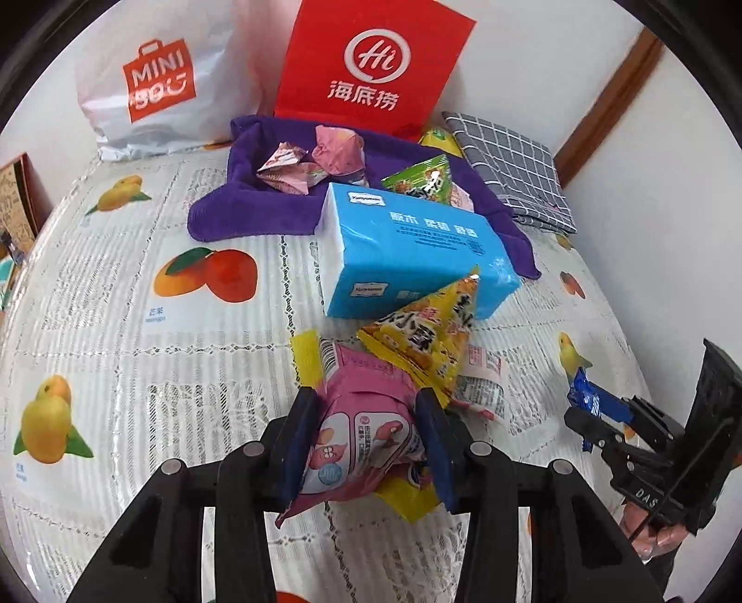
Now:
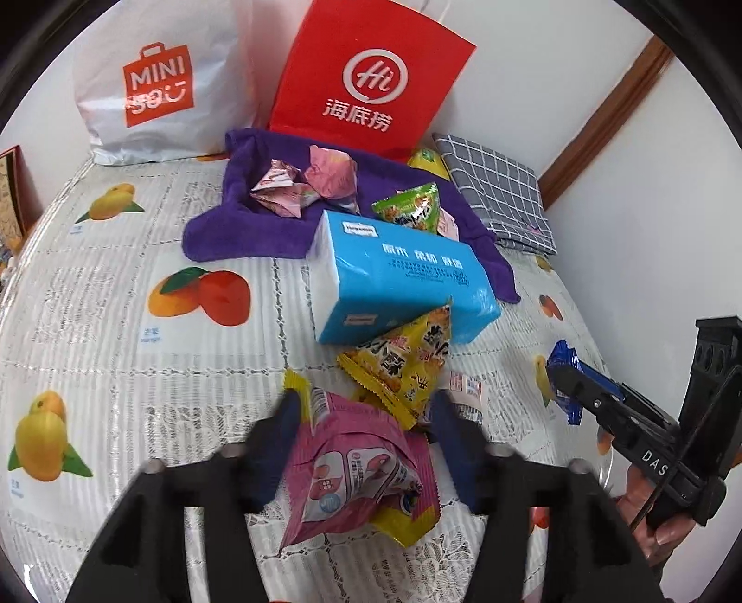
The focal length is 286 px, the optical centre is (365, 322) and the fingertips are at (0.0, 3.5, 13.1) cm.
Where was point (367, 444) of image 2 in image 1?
[378, 409]
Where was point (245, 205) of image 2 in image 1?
[250, 184]
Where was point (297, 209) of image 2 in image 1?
[305, 187]
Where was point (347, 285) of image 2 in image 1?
[352, 252]
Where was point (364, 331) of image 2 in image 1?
[375, 302]
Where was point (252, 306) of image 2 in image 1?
[259, 282]
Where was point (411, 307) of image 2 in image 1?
[422, 274]
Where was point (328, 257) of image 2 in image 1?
[333, 227]
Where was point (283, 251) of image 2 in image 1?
[290, 227]
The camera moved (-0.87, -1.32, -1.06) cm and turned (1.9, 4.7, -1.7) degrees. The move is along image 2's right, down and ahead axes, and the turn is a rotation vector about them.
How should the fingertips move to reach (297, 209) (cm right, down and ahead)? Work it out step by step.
In image 1: (305, 187)
Lens distortion: too large to triangulate
Depth: about 25.1 cm
Right of the camera: about -6.4 cm
Down from the camera: about -10.6 cm
From the fingertips = (right, down, depth) - fingertips = (-6.4, -10.6, 25.1) - (0.0, 3.5, 13.1) = (-6.4, -14.1, 12.0) cm
Between the fingers? no
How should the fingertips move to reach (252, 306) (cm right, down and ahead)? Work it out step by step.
In image 1: (259, 282)
Lens distortion: small
With the camera's turn undone = (259, 282) rotated by (-1.9, -4.7, 1.7) degrees = (233, 287)
Parallax in x = 233 - 252 = -19 px
Pixels from centre = 233 - 365 = -132 px
Depth = (focal length * move right - pixels from centre * move ahead) / parallax = (286 * (-0.87) - (-132) * (-1.06)) / (-19) = (-248.82 - 139.92) / (-19) = -388.74 / (-19) = 20.5 cm
Right of the camera: about -8.5 cm
Down from the camera: about -1.2 cm
From the fingertips = (right, down, depth) - fingertips = (-8.5, -1.2, 20.5) - (0.0, 3.5, 13.1) = (-8.5, -4.7, 7.4) cm
Between the fingers? no
